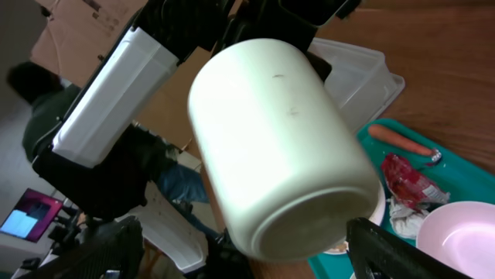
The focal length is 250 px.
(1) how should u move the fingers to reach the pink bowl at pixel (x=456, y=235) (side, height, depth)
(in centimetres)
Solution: 29 cm to the right; 19 cm down; 18 cm forward
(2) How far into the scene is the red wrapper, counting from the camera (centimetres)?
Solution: 39 cm
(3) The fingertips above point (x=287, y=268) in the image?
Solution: yes
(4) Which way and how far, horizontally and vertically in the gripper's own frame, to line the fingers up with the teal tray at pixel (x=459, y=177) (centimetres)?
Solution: 32 cm to the right; 14 cm down
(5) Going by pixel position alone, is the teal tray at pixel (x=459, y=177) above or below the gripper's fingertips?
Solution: above
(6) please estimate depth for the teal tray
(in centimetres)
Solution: 38 cm
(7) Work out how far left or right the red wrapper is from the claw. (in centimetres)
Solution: 27 cm to the right
